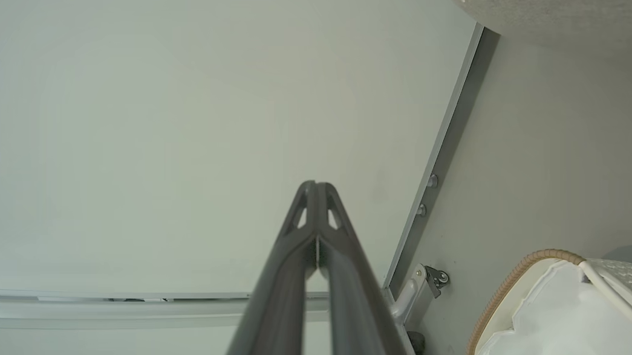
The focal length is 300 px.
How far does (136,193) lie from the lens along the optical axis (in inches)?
26.99

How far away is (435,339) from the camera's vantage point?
82.4 cm

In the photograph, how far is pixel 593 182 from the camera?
1.466 ft

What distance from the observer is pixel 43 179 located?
2.082ft

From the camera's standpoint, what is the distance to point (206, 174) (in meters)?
0.687

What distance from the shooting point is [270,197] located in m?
0.744

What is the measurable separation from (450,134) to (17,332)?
1206mm

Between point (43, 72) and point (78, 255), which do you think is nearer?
point (43, 72)

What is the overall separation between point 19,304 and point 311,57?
96.9 centimetres

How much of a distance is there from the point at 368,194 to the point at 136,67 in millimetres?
595

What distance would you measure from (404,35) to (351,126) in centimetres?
21.5

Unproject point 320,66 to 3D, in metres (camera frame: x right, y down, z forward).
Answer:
(0.009, -0.228, 0.598)

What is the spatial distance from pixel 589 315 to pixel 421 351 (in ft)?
1.891

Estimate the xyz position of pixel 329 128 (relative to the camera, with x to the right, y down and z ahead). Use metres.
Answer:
(0.031, -0.112, 0.670)

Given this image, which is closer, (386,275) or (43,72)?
(43,72)

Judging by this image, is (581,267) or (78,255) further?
(78,255)

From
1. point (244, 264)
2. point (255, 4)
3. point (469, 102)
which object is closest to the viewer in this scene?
point (255, 4)

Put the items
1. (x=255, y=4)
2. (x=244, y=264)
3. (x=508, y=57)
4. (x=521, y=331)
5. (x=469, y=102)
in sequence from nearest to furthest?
1. (x=521, y=331)
2. (x=255, y=4)
3. (x=508, y=57)
4. (x=469, y=102)
5. (x=244, y=264)

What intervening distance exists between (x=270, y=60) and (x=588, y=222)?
1.978ft

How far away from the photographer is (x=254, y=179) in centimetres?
71.2

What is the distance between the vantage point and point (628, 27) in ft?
0.544

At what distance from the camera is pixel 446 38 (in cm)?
60.0

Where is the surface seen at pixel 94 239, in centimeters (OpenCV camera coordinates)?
(-56.5, 15.9, 73.6)
